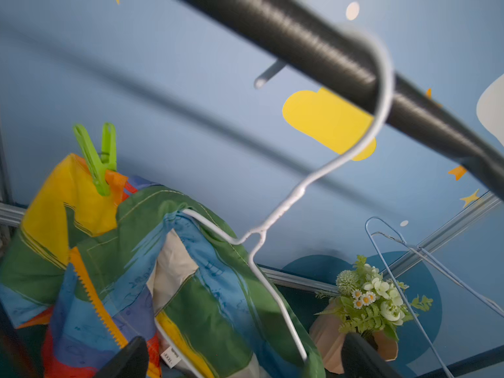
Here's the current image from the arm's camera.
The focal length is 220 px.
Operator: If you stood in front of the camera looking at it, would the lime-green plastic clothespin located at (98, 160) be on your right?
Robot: Yes.
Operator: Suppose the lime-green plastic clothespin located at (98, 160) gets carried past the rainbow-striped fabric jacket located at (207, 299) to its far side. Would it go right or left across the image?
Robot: Right.
